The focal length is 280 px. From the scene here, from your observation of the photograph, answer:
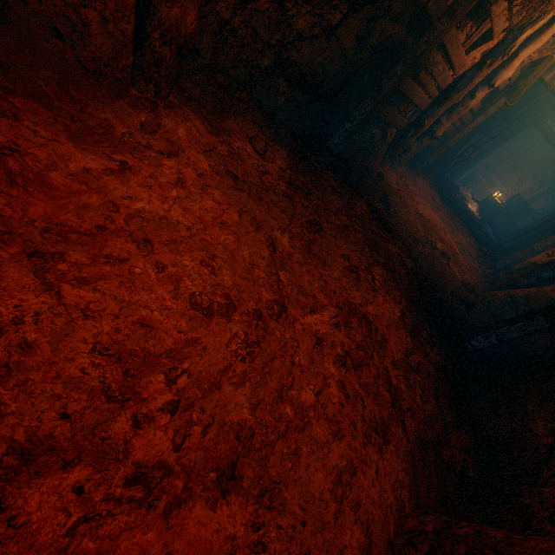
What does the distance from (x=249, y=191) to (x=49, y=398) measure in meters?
2.34

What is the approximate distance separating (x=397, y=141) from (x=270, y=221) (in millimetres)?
5662

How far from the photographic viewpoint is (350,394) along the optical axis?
2279 millimetres

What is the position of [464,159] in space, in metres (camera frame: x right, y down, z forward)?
(8.02, -5.04, 11.91)

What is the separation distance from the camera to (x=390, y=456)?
213cm

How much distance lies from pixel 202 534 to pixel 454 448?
2.56 metres

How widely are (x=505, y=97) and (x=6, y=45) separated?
11.3 meters

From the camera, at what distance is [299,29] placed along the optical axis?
11.7ft

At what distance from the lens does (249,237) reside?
255 cm

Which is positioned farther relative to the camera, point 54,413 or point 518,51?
point 518,51

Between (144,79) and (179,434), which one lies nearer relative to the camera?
(179,434)

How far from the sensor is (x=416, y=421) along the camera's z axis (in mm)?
2689

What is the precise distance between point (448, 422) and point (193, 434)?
2877mm

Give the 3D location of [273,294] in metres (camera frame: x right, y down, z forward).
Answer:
(-0.03, 0.14, 2.37)

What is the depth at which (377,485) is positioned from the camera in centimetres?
193

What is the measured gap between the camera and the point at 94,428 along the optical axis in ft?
3.97

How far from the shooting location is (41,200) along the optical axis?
1.63m

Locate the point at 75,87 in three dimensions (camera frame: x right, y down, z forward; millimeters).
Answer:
(-1550, -1463, 2133)

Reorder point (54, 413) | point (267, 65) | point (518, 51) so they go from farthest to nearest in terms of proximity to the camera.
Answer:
point (518, 51)
point (267, 65)
point (54, 413)

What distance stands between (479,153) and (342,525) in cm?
1701

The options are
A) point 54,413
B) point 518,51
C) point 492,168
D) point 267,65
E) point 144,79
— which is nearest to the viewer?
point 54,413

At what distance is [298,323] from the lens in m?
2.33

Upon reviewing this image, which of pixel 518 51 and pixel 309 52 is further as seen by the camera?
pixel 518 51
